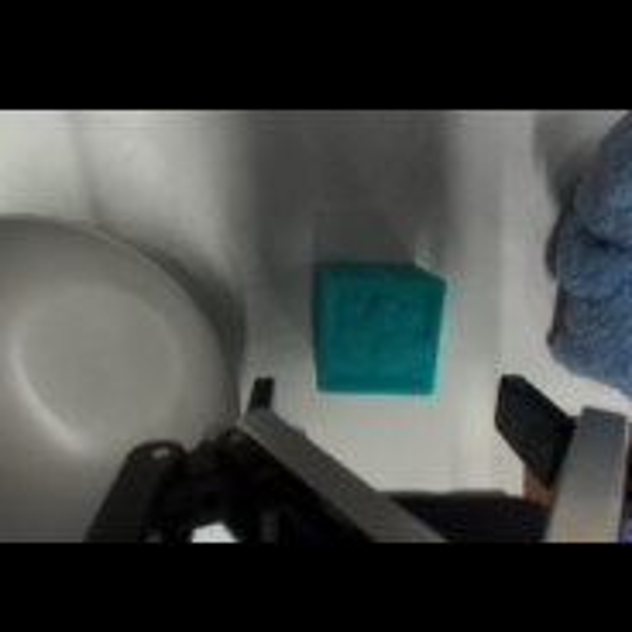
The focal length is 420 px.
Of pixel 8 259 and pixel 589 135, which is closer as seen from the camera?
pixel 8 259

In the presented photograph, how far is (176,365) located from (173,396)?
0.020 meters

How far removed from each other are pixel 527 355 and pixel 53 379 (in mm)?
277

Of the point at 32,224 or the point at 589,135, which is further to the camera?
the point at 589,135

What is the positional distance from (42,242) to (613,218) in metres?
0.252

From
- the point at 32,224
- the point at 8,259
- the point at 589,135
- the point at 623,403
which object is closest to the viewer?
the point at 32,224

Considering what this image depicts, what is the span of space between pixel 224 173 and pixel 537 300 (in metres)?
0.186

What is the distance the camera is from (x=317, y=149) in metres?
0.216

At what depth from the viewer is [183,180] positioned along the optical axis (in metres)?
0.216

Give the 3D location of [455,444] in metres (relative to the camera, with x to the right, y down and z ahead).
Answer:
(0.087, 0.081, 0.260)

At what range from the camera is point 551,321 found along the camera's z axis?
0.244 metres

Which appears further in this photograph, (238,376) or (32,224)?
(238,376)

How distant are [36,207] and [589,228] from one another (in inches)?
10.91

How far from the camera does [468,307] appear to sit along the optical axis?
9.43 inches

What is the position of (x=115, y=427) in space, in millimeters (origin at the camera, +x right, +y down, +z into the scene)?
(-121, 67, 244)

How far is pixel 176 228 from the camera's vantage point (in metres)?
0.221

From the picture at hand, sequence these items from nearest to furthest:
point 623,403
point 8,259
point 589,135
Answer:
point 8,259, point 589,135, point 623,403

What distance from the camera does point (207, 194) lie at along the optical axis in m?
0.218

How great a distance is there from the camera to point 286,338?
238 millimetres

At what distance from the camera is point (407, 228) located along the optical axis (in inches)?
8.96

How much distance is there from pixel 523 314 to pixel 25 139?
281 millimetres

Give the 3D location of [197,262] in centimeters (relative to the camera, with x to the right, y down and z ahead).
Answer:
(-6.5, -2.9, 22.6)

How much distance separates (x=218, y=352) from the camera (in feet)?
0.717
